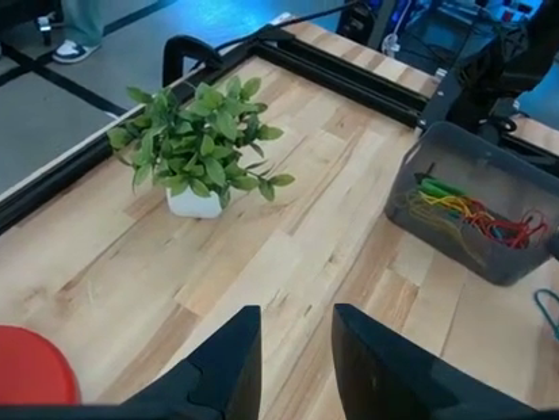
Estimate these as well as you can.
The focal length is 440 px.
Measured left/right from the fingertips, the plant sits seventy-two millimetres left.
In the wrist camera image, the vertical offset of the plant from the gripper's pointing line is fifteen millimetres up.
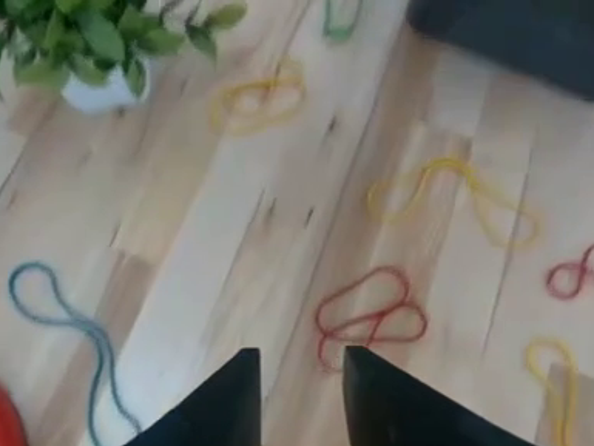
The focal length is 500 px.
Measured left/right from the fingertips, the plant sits one hundred five millimetres left.
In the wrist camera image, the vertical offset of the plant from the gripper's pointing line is eighty-seven millimetres up.
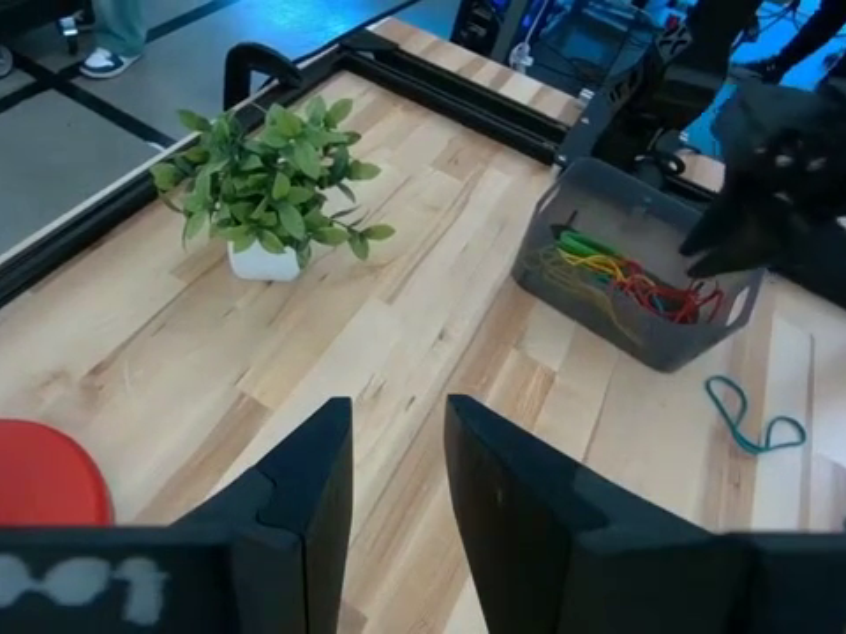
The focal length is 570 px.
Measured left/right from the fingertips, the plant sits seventy-three millimetres left.
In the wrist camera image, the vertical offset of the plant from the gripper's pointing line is fifteen millimetres up.
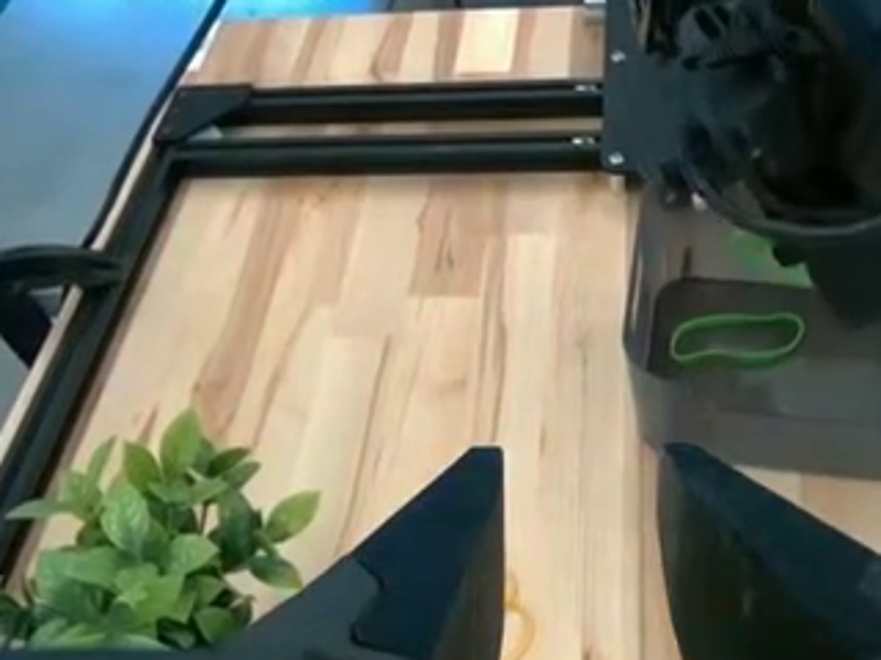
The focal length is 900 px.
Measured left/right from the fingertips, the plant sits one hundred twenty-nine millimetres left.
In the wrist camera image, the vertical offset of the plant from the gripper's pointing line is one hundred fifteen millimetres down.
